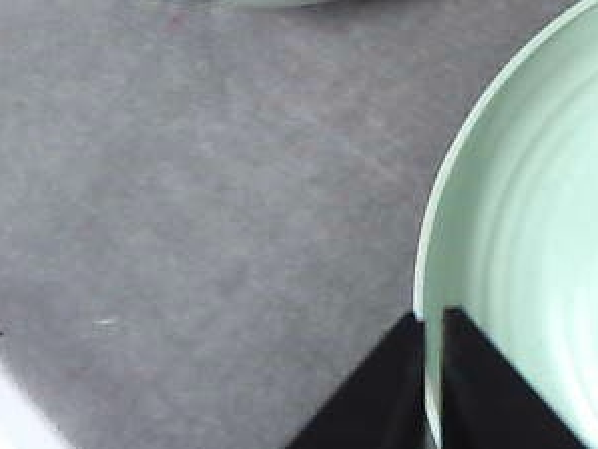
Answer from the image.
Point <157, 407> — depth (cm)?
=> 33.6
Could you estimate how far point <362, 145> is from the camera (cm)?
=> 31.6
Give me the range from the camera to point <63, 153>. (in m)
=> 0.383
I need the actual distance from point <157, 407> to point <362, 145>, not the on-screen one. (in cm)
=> 11.6
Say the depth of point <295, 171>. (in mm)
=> 327
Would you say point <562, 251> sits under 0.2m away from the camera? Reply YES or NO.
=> NO
